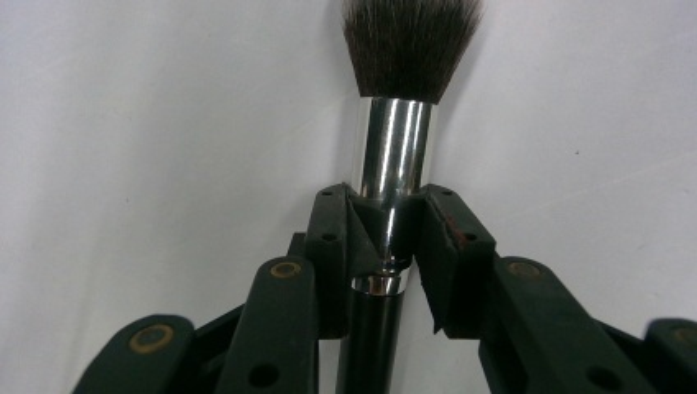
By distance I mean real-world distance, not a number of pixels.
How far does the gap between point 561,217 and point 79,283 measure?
0.510 ft

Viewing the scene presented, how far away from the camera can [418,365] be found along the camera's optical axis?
4.71 inches

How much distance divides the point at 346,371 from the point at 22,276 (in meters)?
0.111

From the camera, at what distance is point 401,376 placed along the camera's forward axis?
121 millimetres

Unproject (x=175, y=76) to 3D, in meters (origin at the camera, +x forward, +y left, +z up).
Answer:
(0.103, 0.050, 0.035)

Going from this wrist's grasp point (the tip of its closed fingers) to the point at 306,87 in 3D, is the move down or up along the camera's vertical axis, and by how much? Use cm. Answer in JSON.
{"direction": "up", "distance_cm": 3.9}

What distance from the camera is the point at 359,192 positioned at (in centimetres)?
8.5

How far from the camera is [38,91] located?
0.343 ft

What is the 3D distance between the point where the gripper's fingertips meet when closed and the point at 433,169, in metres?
0.023

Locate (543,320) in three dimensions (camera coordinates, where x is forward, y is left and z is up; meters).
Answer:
(0.055, -0.030, -0.019)

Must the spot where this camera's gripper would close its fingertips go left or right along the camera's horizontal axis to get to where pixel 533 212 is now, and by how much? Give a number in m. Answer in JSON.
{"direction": "right", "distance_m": 0.046}

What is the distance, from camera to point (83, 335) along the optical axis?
0.121m

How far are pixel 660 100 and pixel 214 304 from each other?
148 mm

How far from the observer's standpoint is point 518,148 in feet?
0.342

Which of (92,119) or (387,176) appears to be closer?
(387,176)

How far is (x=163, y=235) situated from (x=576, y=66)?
13.3cm

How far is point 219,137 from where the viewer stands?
10.6cm

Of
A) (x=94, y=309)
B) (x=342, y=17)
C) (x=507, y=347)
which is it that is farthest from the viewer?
(x=94, y=309)

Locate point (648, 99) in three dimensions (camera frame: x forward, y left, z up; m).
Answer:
(0.100, -0.085, 0.028)

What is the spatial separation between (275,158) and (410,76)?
0.049 meters

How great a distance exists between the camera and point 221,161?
0.107m

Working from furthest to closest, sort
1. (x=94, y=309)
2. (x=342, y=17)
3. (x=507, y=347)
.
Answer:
(x=94, y=309) > (x=342, y=17) > (x=507, y=347)

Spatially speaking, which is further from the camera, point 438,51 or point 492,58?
point 492,58

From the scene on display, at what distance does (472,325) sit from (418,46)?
2.28 inches

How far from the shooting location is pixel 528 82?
0.330 ft

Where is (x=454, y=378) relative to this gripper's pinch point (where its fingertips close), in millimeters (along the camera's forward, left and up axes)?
(7, -26, -54)

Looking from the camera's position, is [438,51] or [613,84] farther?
[613,84]
